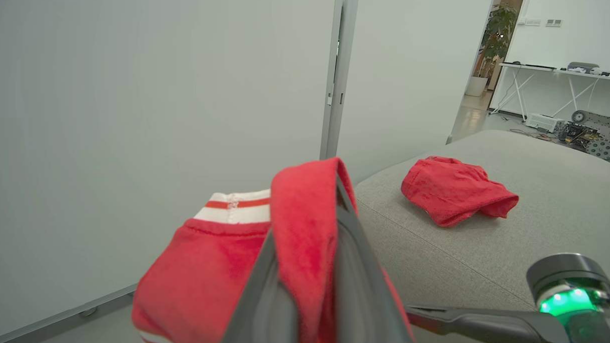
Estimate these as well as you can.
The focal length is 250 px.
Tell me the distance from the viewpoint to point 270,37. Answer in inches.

Roughly 21 in

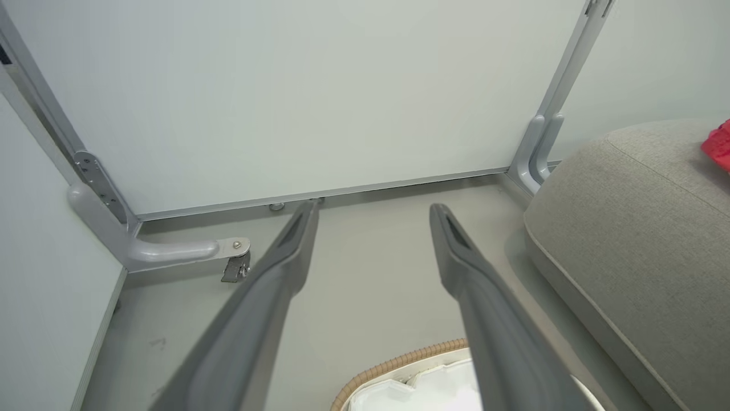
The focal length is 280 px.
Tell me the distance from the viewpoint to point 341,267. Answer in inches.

Roughly 23 in

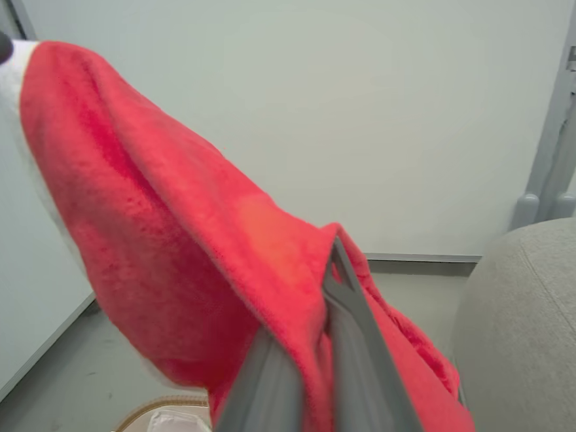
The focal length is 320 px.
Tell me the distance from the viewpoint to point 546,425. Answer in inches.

Roughly 9 in

